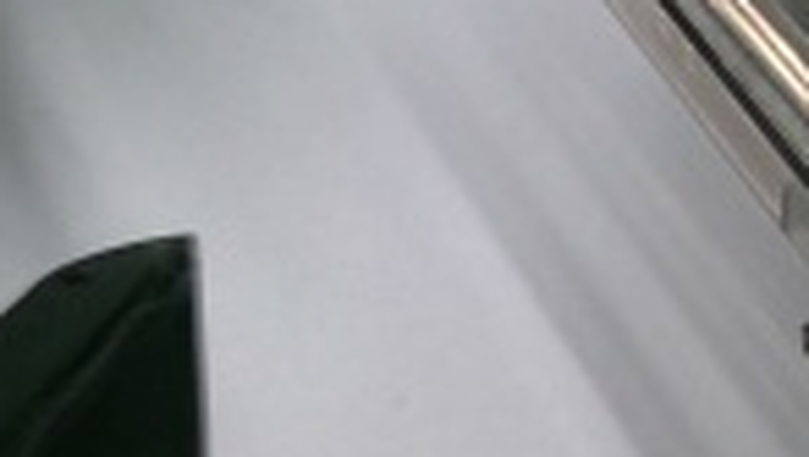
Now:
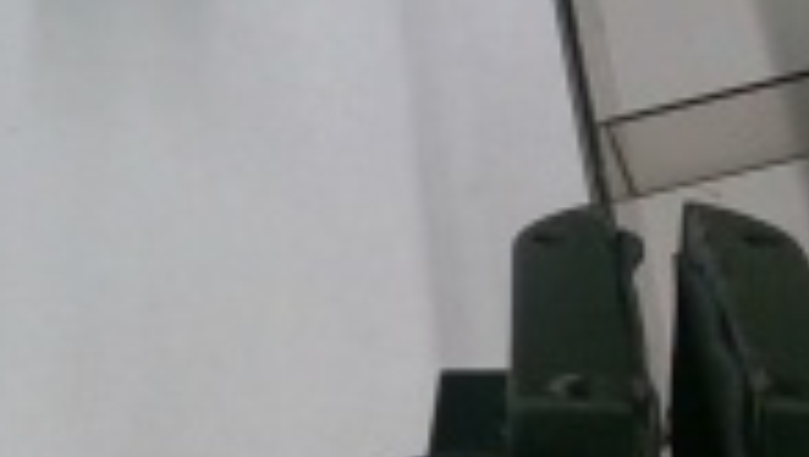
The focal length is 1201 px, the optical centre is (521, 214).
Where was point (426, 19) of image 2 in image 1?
[300, 274]
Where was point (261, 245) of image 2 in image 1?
out of view
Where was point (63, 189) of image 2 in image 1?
out of view
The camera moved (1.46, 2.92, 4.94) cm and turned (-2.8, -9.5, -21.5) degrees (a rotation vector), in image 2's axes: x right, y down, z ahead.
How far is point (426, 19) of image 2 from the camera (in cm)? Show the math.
In image 1: (300, 274)
Lens distortion: small
With the camera's turn undone = (300, 274) rotated by (2.8, 9.5, 21.5) degrees = (501, 169)
Parallax in y = 169 − 19 = 150 px
Pixels from centre = 169 − 214 = -45 px
Depth = (focal length × move down − pixels from centre × move ahead) / parallax = (1201 × 2.92 − (-45) × 4.94) / 150 = (3506.92 − (-222.3)) / 150 = 3729.22 / 150 = 24.9 cm
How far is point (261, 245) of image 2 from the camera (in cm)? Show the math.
In image 1: out of view, so can't triangulate
Depth by eye ≈ 23.1 cm
